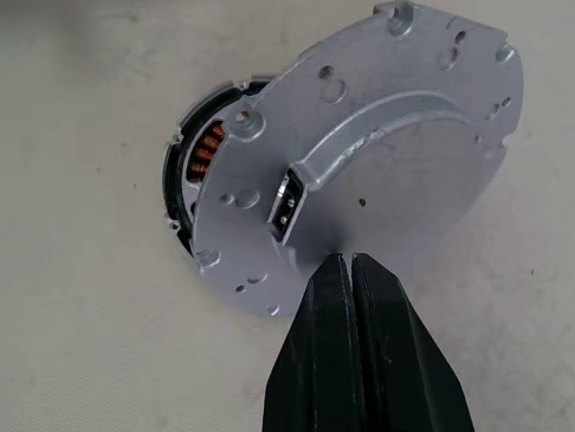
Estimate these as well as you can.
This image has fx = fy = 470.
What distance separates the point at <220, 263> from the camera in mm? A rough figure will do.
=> 105
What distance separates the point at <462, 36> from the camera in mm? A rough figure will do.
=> 94
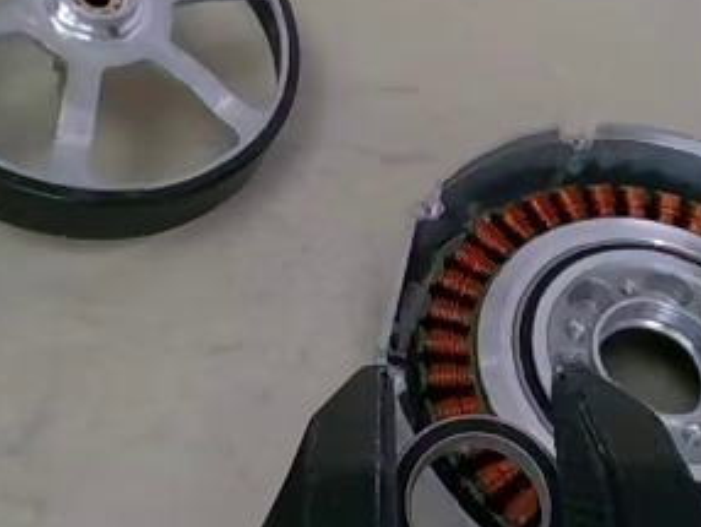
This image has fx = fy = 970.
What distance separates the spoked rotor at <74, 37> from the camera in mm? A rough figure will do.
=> 177
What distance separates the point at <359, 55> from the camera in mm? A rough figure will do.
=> 214
